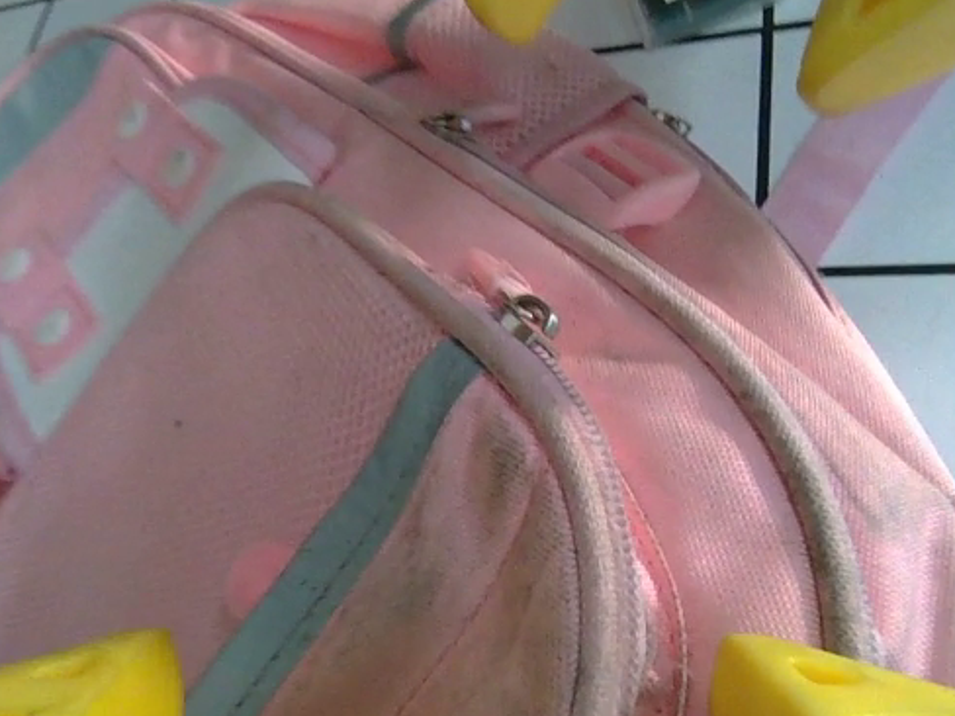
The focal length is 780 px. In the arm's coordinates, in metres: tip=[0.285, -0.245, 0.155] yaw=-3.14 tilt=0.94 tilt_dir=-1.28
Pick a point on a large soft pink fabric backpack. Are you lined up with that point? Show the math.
Large soft pink fabric backpack: at (316, 331)
Where the gripper would land, going straight down: (478, 683)
Gap right in the picture ≈ -0.032 m
Gap up in the picture ≈ 0.063 m
Picture right, in the arm's axes = (cos(yaw), sin(yaw)) = (cos(-3.14), sin(-3.14)) = (-1.000, -0.002)
Picture up, in the arm's axes = (-sin(yaw), cos(yaw)) = (0.002, -1.000)
Move = gap right × picture right + gap up × picture up = -0.032 × (-1.000, -0.002) + 0.063 × (0.002, -1.000) = (0.032, -0.063) m
Target = tip + move = (0.285, -0.245) + (0.032, -0.063) = (0.317, -0.308) m
Length of the move = √(0.032² + (-0.063)²) = 0.071 m
Lined up (within 0.02 m)? 0.071 ≥ 0.02, so no
